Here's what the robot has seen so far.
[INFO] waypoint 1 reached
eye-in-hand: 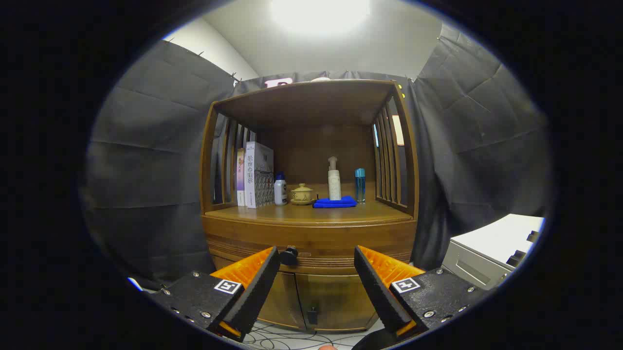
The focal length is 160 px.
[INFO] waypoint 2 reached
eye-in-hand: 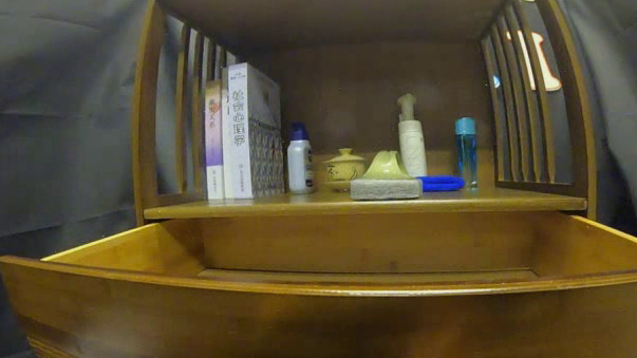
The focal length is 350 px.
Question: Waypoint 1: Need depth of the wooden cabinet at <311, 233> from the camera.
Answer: Roughly 30.9 centimeters

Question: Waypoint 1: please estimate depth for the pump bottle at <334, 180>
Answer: Roughly 56.9 centimeters

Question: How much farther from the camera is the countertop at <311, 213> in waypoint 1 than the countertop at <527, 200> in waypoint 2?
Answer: 9.5 centimeters

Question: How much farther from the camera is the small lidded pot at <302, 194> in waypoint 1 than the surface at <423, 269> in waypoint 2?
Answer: 11.0 centimeters

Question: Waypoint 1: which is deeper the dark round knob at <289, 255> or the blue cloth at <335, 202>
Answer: The blue cloth

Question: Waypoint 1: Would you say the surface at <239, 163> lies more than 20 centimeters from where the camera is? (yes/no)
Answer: Yes

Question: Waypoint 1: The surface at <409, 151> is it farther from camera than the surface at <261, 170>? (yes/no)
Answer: No

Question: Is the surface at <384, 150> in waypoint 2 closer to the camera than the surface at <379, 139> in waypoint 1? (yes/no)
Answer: No

